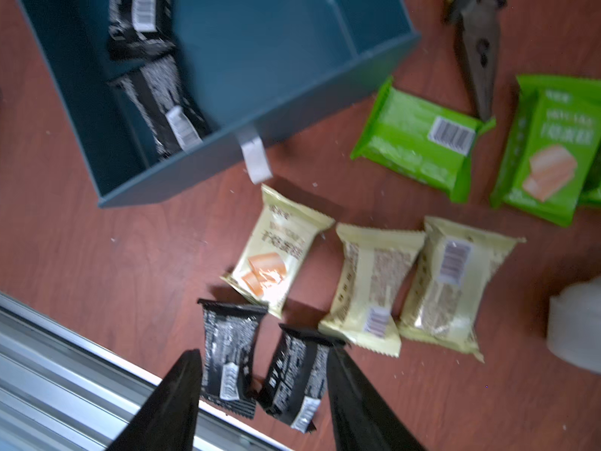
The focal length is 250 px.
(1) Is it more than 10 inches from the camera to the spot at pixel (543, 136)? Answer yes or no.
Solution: no
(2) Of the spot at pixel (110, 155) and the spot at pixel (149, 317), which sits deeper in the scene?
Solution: the spot at pixel (149, 317)
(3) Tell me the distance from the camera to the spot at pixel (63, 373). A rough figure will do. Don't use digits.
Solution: eight inches
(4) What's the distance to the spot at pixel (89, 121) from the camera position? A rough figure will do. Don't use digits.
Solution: six inches
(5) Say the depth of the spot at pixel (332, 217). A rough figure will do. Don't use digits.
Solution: eight inches
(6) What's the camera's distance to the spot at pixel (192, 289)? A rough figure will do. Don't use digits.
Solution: eight inches
